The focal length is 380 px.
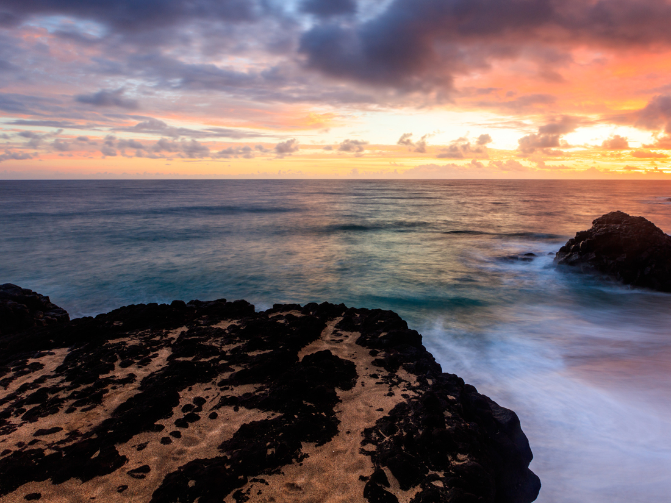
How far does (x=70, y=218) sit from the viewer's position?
121 feet

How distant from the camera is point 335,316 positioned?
757cm

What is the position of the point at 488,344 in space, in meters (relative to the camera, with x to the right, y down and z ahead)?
(3.79, 2.30, 9.06)

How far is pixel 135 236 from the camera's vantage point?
85.7 feet

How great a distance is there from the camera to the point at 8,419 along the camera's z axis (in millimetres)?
4398

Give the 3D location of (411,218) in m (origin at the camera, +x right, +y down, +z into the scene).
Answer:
(7.91, -3.35, 38.13)

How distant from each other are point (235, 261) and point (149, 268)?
12.3 ft

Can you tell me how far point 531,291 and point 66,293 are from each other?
16300 mm

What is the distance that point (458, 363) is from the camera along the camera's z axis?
816cm

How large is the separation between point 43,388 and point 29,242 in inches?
941

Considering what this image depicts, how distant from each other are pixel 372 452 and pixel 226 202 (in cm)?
5965

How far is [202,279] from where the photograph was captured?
1568 cm

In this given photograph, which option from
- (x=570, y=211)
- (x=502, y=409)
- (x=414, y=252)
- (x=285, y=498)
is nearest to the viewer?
(x=285, y=498)

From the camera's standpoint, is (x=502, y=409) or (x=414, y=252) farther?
(x=414, y=252)

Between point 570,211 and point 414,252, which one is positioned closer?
point 414,252

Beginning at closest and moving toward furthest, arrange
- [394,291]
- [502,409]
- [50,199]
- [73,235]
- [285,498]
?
[285,498], [502,409], [394,291], [73,235], [50,199]

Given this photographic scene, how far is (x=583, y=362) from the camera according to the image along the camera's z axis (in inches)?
307

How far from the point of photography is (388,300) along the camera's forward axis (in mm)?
12666

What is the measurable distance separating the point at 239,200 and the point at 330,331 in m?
60.3

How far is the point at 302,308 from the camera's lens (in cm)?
815

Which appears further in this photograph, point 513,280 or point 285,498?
point 513,280

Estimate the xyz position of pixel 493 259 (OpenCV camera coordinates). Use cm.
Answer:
(806, 41, 1856)

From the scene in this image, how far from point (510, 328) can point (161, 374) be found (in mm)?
8610
